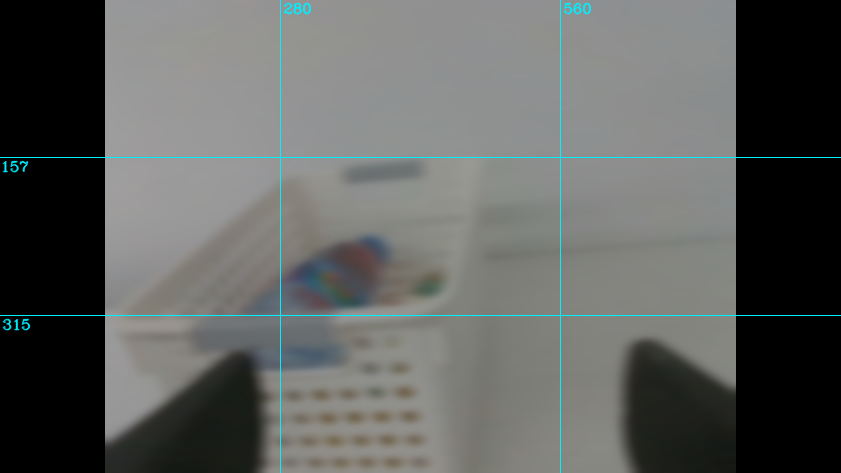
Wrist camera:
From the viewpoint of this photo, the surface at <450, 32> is 56.6 cm away.
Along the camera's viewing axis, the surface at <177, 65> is 59.5 cm out.
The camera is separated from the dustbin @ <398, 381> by 29.0 cm.
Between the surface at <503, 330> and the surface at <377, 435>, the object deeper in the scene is the surface at <503, 330>.
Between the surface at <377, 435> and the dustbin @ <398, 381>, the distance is 4.1 cm.
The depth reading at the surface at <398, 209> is 51.8 cm.
